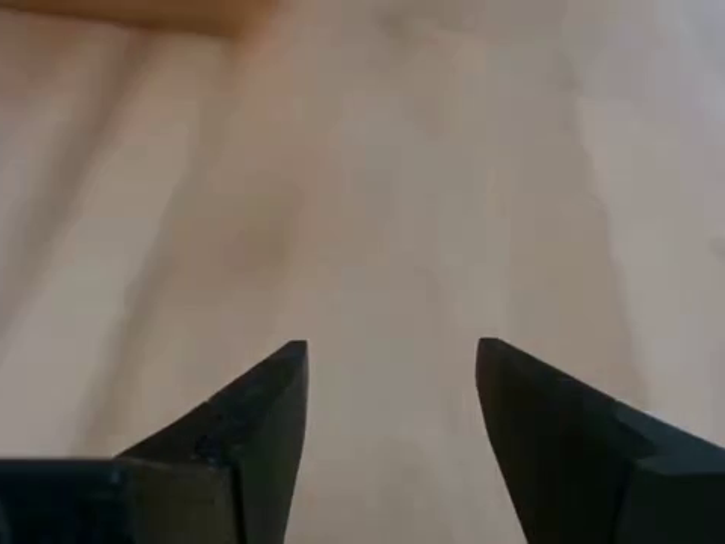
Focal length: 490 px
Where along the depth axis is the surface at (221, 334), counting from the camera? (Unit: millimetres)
~177 mm.
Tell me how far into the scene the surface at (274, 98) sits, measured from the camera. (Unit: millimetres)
~251 mm.
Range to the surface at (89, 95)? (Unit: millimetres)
~240 mm.
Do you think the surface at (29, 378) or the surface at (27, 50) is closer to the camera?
The surface at (29, 378).
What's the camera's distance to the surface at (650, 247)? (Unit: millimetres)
~218 mm.
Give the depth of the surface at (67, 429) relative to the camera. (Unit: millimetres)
~153 mm.
